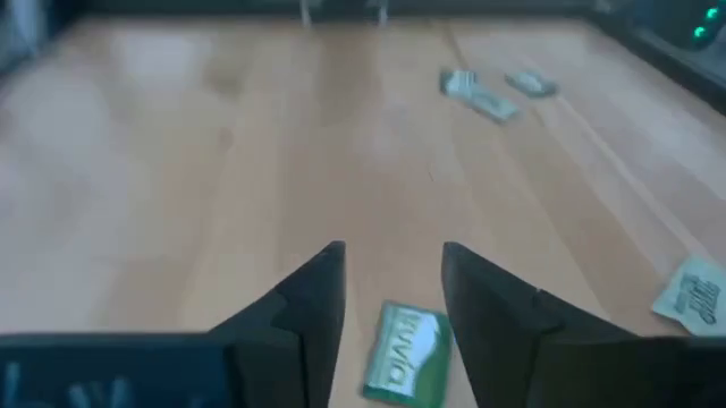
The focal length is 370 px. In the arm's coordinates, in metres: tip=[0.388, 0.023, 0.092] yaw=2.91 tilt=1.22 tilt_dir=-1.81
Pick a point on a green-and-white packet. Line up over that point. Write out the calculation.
Green-and-white packet: at (692, 302)
Where the gripper would land: (383, 397)
Error right in the image: about 0.184 m
Error up in the image: about 0.055 m
Image right, in the arm's axes = (cos(yaw), sin(yaw)) = (cos(2.91), sin(2.91)) = (-0.973, 0.230)
Image up, in the arm's axes = (-sin(yaw), cos(yaw)) = (-0.230, -0.973)
Move = error right * image right + error up * image up = 0.184 * (-0.973, 0.230) + 0.055 * (-0.230, -0.973) = (-0.192, -0.011) m
Target = tip + move = (0.388, 0.023) + (-0.192, -0.011) = (0.196, 0.012) m
Distance to move = sqrt((-0.192)^2 + (-0.011)^2) = 0.192 m
Lined up before moving (within 0.02 m)? 0.192 >= 0.02, so no
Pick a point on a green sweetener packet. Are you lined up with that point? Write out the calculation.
Green sweetener packet: at (406, 375)
Where the gripper would land: (383, 397)
Error right in the image: about 0.012 m
Error up in the image: about 0.010 m
Image right, in the arm's axes = (cos(yaw), sin(yaw)) = (cos(2.91), sin(2.91)) = (-0.973, 0.230)
Image up, in the arm's axes = (-sin(yaw), cos(yaw)) = (-0.230, -0.973)
Move = error right * image right + error up * image up = 0.012 * (-0.973, 0.230) + 0.010 * (-0.230, -0.973) = (-0.014, -0.007) m
Target = tip + move = (0.388, 0.023) + (-0.014, -0.007) = (0.374, 0.016) m
Distance to move = sqrt((-0.014)^2 + (-0.007)^2) = 0.016 m
Lined up (within 0.02 m)? 0.016 < 0.02, so yes
